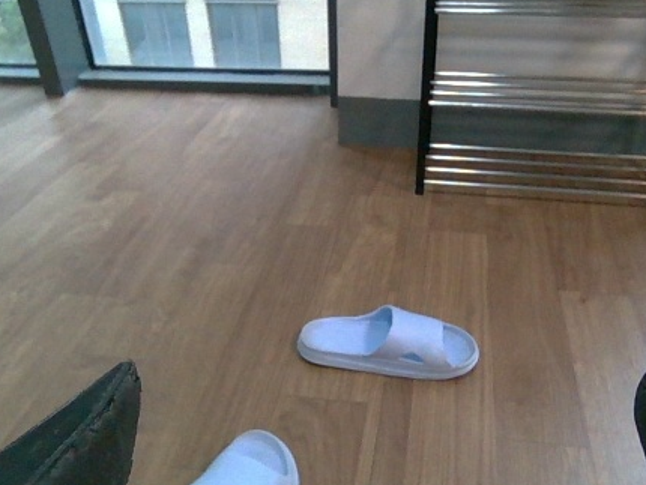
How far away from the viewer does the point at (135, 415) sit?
98 mm
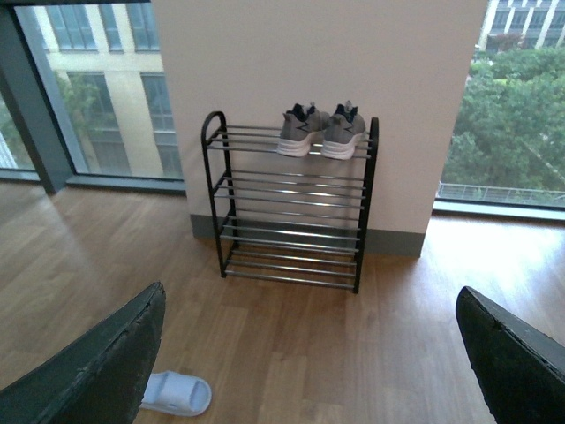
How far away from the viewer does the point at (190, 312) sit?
1096 mm
